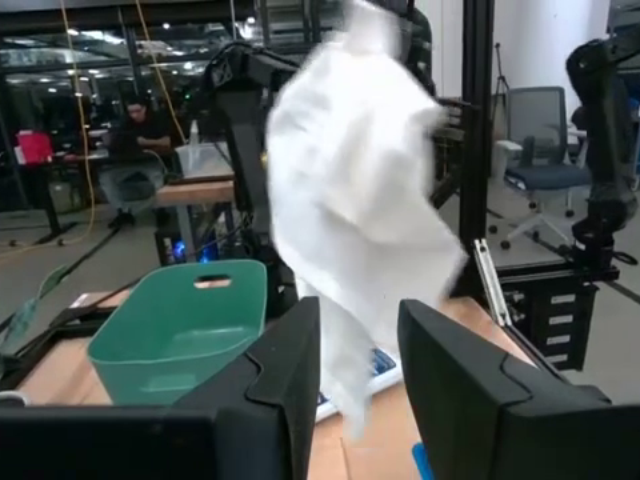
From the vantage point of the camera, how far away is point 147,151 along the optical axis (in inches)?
152.36

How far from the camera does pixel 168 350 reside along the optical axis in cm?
66.9

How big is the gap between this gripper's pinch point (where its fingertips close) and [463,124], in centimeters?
64.3

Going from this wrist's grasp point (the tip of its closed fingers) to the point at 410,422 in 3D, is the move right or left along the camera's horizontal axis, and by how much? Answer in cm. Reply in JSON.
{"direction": "right", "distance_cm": 9.3}

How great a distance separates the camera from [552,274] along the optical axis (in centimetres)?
78.1

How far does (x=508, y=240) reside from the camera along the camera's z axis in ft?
10.641

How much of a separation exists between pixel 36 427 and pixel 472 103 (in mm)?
720

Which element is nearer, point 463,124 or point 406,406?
point 406,406

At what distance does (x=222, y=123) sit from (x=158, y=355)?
36.9 centimetres

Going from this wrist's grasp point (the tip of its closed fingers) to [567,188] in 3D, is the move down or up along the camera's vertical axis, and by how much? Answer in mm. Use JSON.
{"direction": "up", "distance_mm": 398}

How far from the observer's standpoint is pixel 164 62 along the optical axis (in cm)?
419.3

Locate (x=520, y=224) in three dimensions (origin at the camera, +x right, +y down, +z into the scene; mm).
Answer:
(1574, -121, 3365)

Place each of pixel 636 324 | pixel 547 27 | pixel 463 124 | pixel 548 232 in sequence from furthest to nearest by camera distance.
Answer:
pixel 547 27 > pixel 548 232 > pixel 636 324 > pixel 463 124

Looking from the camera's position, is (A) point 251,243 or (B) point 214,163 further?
(B) point 214,163

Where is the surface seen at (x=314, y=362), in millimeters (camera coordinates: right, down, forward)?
(-1, 24, 85)

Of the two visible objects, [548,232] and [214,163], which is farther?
[548,232]

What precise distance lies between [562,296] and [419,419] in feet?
2.649

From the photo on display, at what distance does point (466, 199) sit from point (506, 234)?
292.0cm

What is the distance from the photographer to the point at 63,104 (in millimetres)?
4293

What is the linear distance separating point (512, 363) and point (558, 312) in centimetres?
83.0

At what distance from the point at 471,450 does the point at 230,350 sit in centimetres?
42.1

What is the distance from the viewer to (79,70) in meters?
4.172

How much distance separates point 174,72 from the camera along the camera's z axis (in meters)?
4.207

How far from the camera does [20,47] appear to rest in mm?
4154

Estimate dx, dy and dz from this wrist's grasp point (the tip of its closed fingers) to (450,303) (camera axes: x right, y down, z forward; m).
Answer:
(0.216, 0.090, 0.643)

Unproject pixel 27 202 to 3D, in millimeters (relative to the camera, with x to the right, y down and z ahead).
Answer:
(-3070, -399, 4529)

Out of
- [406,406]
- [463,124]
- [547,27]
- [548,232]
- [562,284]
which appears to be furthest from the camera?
[547,27]
